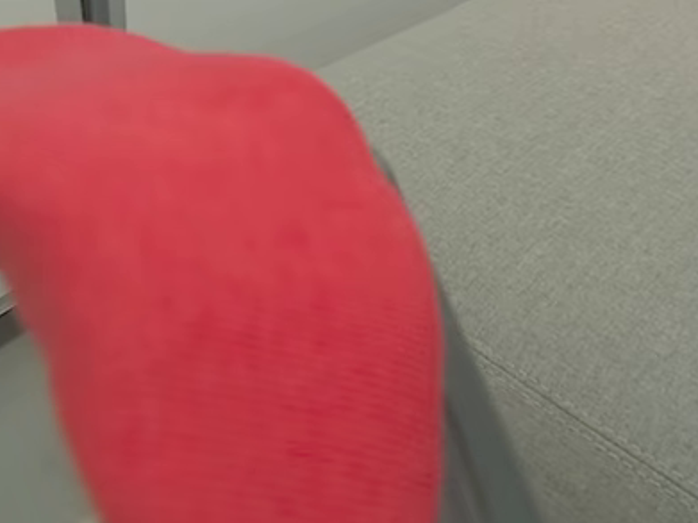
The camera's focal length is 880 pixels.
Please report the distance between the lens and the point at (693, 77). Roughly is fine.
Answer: Close to 0.61 metres.
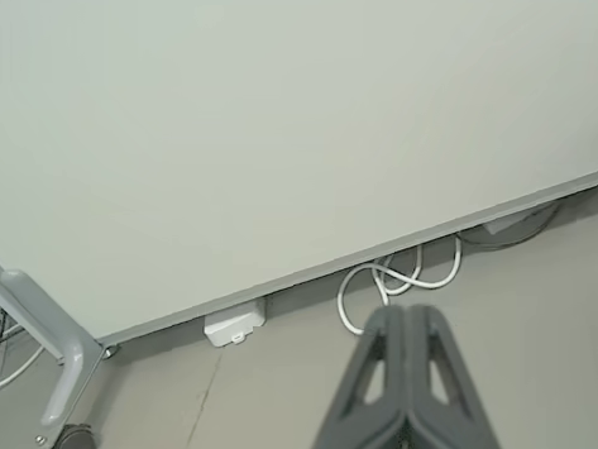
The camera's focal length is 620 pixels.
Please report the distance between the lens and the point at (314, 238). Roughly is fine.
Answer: Close to 0.87 metres.
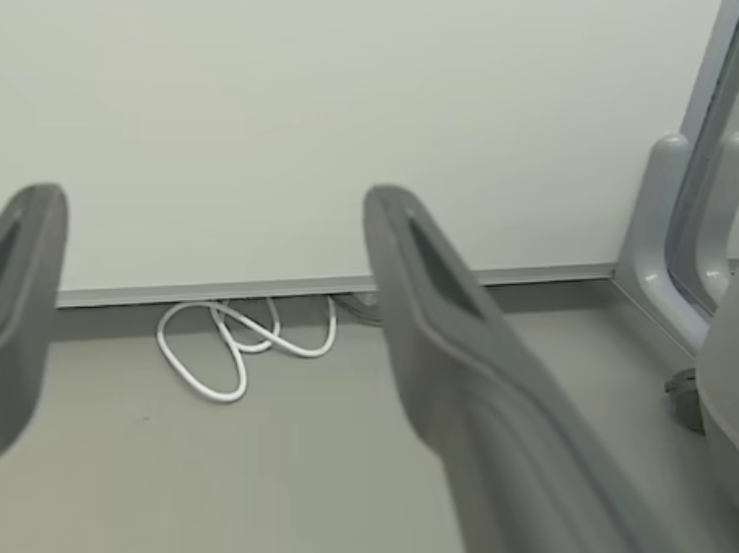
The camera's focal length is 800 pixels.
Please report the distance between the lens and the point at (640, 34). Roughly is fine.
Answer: Close to 0.79 metres.
